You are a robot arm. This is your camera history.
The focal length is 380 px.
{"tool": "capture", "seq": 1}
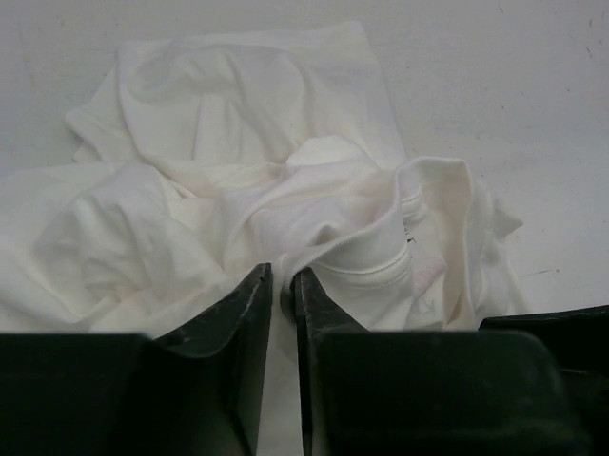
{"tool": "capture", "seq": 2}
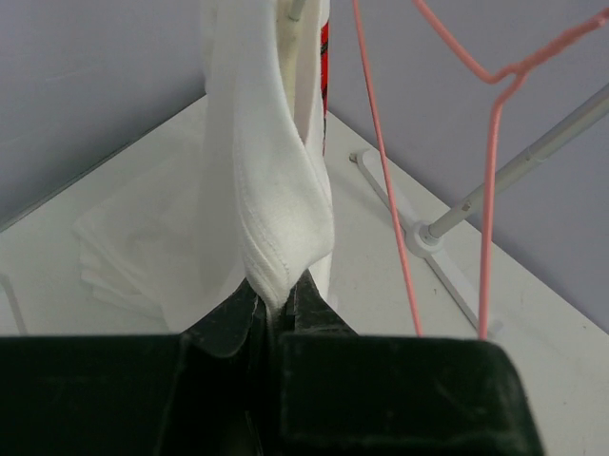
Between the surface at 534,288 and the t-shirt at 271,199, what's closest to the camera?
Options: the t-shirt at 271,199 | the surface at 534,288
the t-shirt at 271,199
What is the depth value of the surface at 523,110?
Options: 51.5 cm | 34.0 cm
51.5 cm
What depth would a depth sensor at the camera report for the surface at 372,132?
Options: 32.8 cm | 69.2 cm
69.2 cm
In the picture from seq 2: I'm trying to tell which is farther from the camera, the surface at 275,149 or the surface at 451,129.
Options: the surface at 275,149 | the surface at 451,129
the surface at 451,129
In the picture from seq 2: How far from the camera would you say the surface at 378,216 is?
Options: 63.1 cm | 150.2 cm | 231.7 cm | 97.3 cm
63.1 cm
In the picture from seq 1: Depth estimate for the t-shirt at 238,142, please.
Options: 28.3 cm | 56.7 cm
28.3 cm
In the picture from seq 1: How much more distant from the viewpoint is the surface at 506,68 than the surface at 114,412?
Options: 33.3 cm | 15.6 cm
33.3 cm
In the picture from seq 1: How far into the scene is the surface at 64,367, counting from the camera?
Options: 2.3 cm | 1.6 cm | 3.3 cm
3.3 cm
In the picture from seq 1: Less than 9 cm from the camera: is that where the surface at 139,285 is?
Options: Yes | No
No
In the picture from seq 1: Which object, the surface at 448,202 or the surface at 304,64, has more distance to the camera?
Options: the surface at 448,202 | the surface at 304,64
the surface at 304,64
